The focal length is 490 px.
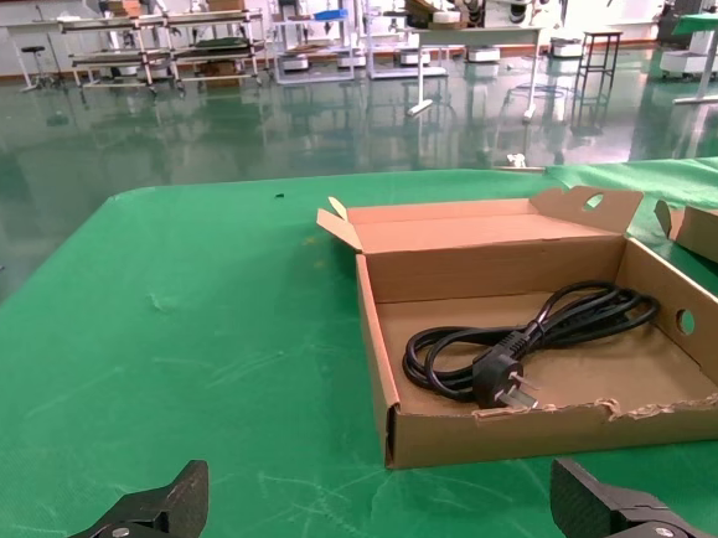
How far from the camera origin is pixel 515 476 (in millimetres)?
281

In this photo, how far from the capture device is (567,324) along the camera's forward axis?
0.388 metres

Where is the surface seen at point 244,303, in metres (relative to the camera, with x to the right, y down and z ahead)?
(-0.108, 0.032, 0.460)

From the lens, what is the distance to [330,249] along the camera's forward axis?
1.803 ft

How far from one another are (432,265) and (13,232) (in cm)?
257.1

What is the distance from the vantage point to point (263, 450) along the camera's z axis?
302 mm

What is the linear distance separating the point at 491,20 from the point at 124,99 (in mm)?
3471

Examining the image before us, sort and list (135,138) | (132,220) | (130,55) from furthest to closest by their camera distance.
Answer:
1. (130,55)
2. (135,138)
3. (132,220)

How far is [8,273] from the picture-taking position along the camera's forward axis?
77.80 inches

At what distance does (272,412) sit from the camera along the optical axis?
33.3 centimetres

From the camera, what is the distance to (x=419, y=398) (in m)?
0.341

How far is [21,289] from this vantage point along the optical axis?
0.493m

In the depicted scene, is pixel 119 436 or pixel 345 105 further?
pixel 345 105

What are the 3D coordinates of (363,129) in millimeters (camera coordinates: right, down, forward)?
(35, -997, 3467)

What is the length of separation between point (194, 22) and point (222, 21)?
10.06 inches

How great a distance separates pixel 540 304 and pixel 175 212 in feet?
1.560

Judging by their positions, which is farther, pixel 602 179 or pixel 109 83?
pixel 109 83

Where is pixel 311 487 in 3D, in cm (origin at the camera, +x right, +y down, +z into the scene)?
(-2.7, 12.5, 27.7)

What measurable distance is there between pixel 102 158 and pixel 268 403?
3.431 metres

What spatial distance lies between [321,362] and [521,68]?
5.202 metres

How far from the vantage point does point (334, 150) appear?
3.092m

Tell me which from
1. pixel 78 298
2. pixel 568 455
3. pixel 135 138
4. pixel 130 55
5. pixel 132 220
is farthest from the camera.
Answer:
pixel 130 55

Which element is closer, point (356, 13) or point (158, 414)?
point (158, 414)
